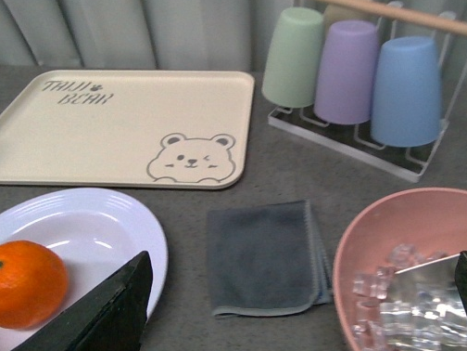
Question: Would a gripper entering from the left border of the photo reach the pink bowl at (x=435, y=219) sooner than one entering from the right border?
Answer: no

Question: Gripper yanks the orange at (x=19, y=278) sideways, camera view: which way does it go, right or left?
Answer: right

Question: Should someone push the orange at (x=19, y=278) leftward, as the camera sees it, to bring it within the gripper's reach?
Answer: no

Question: To find the pink bowl at (x=435, y=219) in a copy of this photo rotated 180 degrees, should you look on the right or left?
Answer: left

Question: If the image were rotated by two quarter turns, would the plate at (x=95, y=227) sit on the left or right?
Answer: right

